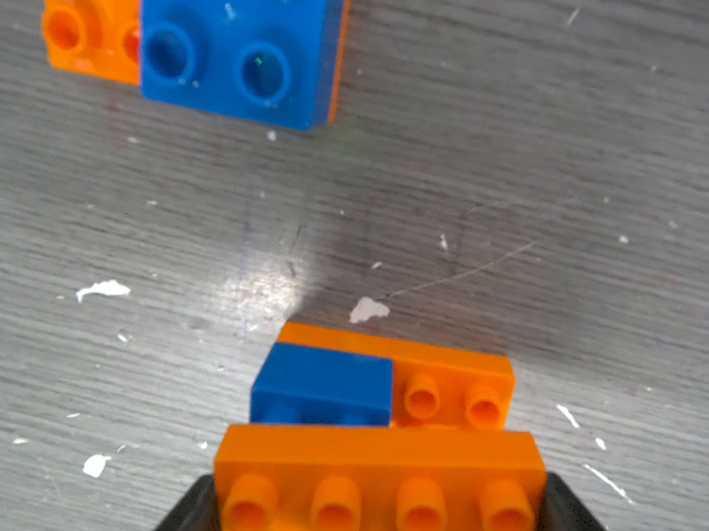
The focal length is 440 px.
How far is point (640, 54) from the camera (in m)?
0.096
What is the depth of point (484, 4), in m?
0.096
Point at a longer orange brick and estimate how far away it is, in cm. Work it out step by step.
Position in the image: (354, 509)
Edges: (221, 512), (536, 520)
Apparent size = √((536 - 221)² + (520 - 512)²) = 315 px
Actual size ≈ 5.6 cm
Distance = focal length × actual size / apparent size = 440 × 5.6 / 315 = 7.8 cm
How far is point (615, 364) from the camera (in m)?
0.119
